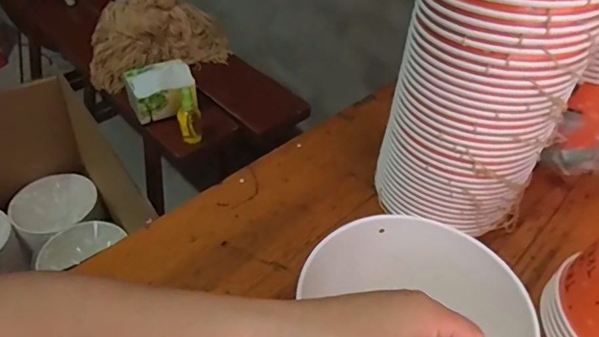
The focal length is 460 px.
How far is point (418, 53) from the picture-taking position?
45.9 centimetres

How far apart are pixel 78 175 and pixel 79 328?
79.8cm

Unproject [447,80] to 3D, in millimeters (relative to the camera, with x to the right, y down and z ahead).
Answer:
(134, -80, 435)

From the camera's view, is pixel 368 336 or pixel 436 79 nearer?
pixel 368 336

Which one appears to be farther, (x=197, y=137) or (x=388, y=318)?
(x=197, y=137)

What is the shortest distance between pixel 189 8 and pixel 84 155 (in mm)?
473

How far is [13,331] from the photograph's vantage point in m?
0.25

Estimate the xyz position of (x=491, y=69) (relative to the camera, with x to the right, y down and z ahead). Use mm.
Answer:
(162, -83, 406)

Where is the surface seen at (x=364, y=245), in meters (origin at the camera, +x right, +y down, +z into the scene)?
(0.055, 0.066, 0.395)

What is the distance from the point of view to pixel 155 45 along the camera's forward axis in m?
1.10

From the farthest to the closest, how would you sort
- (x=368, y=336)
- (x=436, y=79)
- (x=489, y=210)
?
(x=489, y=210) > (x=436, y=79) > (x=368, y=336)

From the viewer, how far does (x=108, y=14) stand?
1068 millimetres

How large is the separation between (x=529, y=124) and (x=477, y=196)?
9.3cm

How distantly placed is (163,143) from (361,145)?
0.51 m

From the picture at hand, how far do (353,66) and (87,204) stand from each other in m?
0.70

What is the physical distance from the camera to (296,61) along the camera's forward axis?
4.292ft

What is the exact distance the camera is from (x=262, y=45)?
138.6 cm

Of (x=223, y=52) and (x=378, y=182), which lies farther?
(x=223, y=52)

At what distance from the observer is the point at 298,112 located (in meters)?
1.04

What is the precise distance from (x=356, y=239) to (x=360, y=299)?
13.7cm

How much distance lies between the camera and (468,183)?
489 mm

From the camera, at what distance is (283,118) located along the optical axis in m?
1.04

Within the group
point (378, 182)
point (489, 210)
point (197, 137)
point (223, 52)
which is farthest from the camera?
point (223, 52)
